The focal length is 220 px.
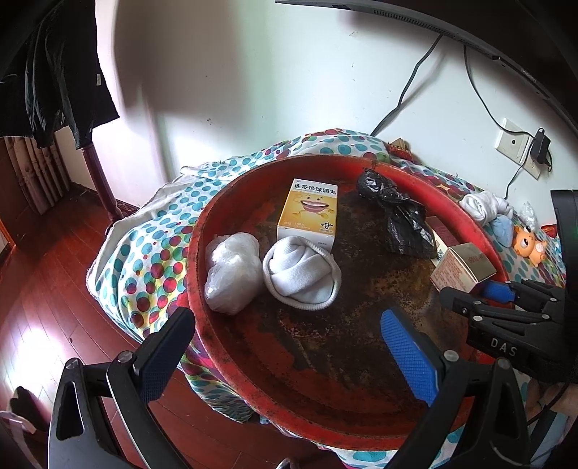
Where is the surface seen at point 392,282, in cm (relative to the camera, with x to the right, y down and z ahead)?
(9.8, 3.5, 19.2)

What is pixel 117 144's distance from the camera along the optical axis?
75.8 centimetres

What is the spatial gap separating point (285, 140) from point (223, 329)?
50.2 centimetres

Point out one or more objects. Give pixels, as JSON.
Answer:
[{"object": "clear plastic bag", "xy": [231, 274]}]

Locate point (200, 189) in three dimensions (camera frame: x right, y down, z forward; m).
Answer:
(-0.227, -0.144, 0.533)

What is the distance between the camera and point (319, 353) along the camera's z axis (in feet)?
0.475

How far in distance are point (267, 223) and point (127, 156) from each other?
39.51 inches

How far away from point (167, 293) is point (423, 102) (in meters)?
0.602

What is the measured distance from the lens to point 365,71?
33.7cm

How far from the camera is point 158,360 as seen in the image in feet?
0.214

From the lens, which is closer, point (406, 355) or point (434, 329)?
point (406, 355)

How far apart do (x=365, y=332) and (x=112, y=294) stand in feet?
1.281

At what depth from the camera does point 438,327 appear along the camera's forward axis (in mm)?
157

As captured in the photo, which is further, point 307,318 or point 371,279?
point 371,279

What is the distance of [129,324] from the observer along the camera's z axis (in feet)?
0.917

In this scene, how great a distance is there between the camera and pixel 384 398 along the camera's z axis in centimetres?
11.9

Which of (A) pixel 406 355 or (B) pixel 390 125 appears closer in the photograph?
(A) pixel 406 355

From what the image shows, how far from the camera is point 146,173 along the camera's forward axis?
814mm
